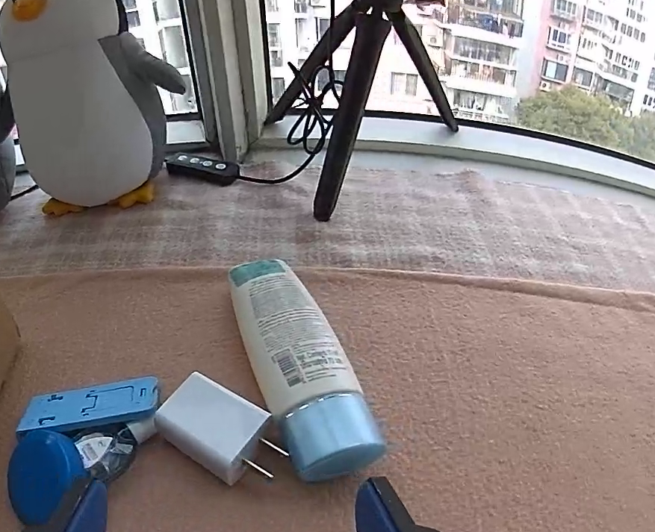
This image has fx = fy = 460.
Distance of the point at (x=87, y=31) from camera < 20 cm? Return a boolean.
False
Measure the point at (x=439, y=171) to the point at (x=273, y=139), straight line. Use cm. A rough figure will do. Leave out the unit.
16
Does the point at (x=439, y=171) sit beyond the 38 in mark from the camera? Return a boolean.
False
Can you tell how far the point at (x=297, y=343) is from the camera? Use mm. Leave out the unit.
221
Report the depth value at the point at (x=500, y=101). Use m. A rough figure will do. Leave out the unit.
0.44
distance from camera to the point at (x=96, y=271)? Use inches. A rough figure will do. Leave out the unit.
12
